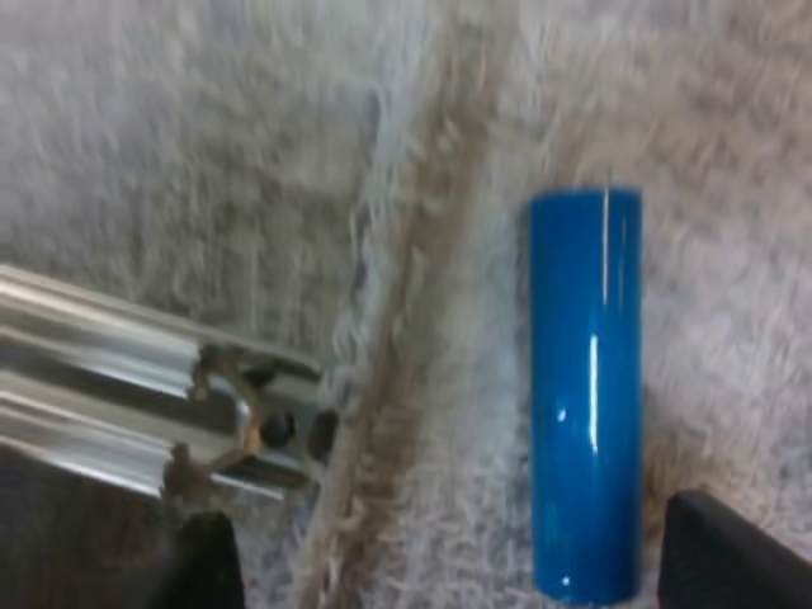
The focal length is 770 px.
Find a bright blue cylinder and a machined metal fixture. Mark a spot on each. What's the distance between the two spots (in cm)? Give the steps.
Bright blue cylinder: at (585, 231), depth ≈ 12.1 cm
Machined metal fixture: at (122, 392), depth ≈ 11.9 cm
Gap in the image plane ≈ 7.6 cm
Depth gap = 12.1 - 11.9 = 0.2 cm
Total distance = √(gap in the image plane² + depth gap²) = √(7.6² + 0.2²) = 7.6 cm
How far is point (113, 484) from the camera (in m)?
0.119
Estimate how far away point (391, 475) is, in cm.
14.0
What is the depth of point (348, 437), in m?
0.137
